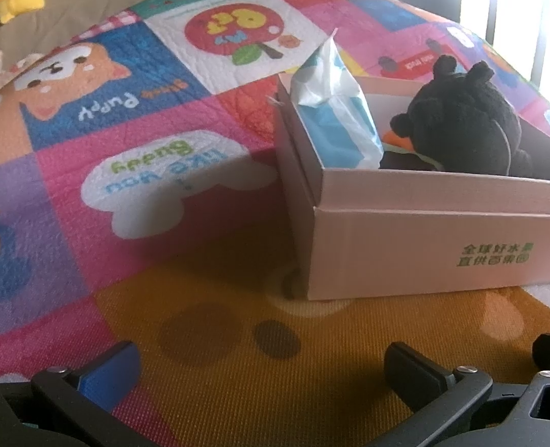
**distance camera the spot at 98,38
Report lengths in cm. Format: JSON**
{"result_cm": 42.1}

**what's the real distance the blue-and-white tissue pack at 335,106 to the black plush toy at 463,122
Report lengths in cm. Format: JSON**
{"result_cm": 7.8}

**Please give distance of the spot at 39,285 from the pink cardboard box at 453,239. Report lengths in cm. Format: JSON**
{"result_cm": 21.9}

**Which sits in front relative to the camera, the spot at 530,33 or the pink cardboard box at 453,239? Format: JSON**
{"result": "pink cardboard box at 453,239"}

